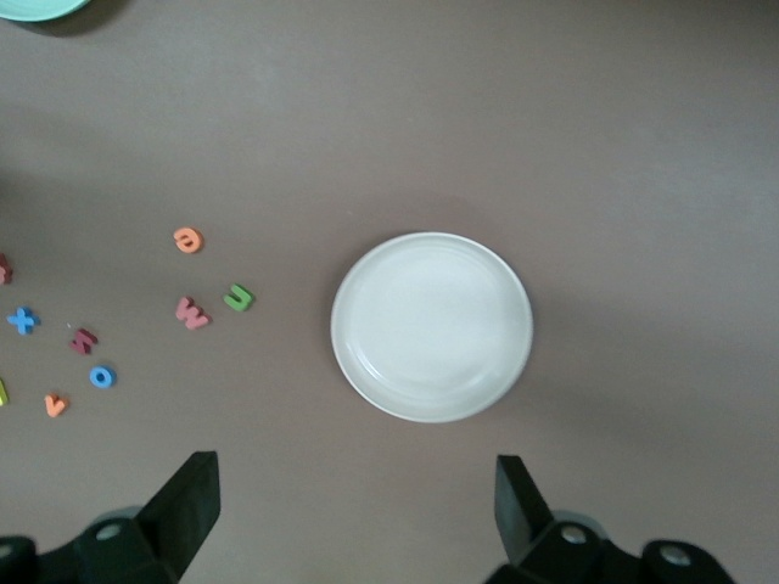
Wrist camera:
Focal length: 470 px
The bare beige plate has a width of 202 millimetres.
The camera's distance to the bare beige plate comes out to 489 millimetres.
